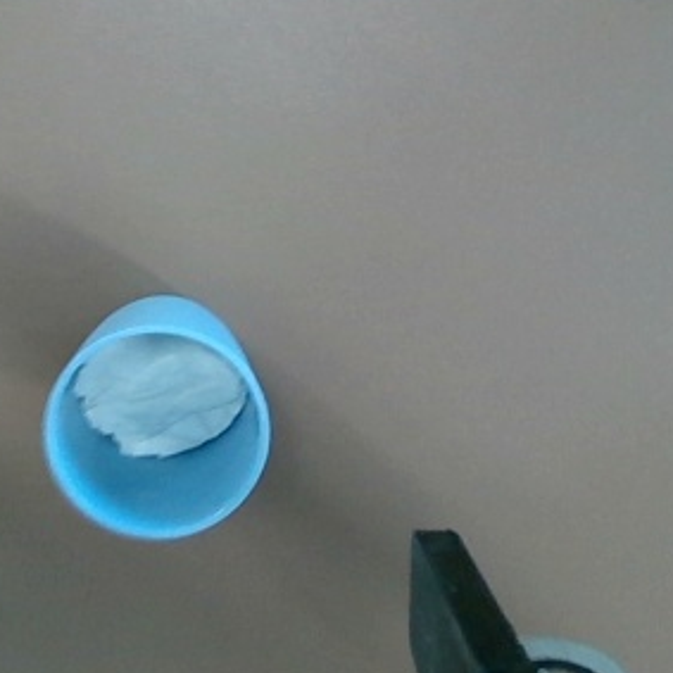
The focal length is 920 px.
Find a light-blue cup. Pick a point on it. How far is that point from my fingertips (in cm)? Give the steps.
Where the fingertips would meet: pixel (142, 551), depth ≈ 16.4 cm
Light-blue cup: pixel (158, 500), depth ≈ 34.9 cm
Ahead = object depth − fingertip depth = 34.9 − 16.4 = 18.5 cm
Right of the fingertips ≈ -0.6 cm
Down from the fingertips ≈ 5.1 cm
Distance = √(ahead² + right² + down²) = √(18.5² + (-0.6)² + 5.1²) = 19.2 cm
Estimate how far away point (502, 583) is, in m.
0.44
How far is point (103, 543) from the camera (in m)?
0.44
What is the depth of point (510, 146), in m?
0.42
